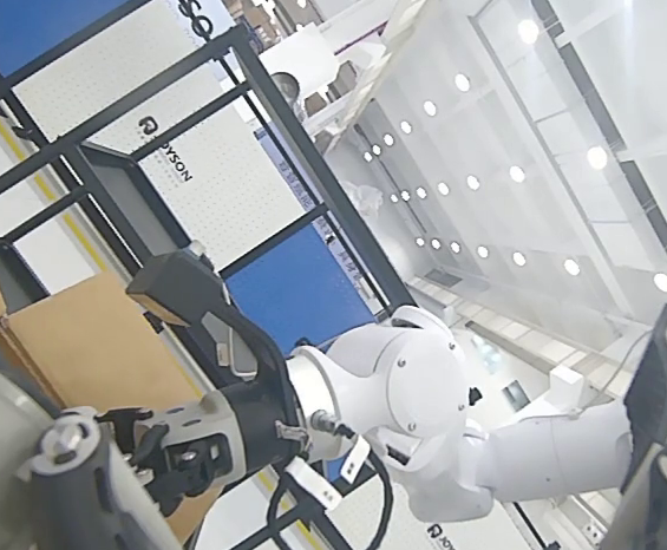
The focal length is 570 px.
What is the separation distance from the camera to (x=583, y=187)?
5.569 metres

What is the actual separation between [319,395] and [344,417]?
0.83 inches

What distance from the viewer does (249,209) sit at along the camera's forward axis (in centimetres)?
324.0

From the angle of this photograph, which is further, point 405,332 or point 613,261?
point 613,261

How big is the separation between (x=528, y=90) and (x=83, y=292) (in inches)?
225.67

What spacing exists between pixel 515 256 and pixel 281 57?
3612 millimetres

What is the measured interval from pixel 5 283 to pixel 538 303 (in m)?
6.519

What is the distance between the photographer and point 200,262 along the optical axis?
318mm

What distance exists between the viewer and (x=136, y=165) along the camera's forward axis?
4.299ft

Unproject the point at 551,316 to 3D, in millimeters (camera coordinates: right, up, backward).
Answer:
(2696, -519, -6770)

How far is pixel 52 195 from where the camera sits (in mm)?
3087

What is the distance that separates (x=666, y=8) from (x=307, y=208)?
3.286m

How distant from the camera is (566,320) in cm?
663.3

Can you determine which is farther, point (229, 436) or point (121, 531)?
point (229, 436)

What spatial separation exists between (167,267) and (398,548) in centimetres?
361.3

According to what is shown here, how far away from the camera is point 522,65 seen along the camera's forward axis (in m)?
5.379

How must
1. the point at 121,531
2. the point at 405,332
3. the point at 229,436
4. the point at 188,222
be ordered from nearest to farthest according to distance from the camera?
the point at 121,531 < the point at 229,436 < the point at 405,332 < the point at 188,222

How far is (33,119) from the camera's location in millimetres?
3089

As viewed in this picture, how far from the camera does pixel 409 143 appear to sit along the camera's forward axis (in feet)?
21.801

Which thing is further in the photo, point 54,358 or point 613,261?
point 613,261

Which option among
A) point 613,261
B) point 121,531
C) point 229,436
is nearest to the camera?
point 121,531

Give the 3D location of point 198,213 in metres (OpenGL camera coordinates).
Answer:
(-0.746, 0.344, -3.229)

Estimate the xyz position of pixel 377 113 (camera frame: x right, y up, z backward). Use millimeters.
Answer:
(515, 1895, -6661)
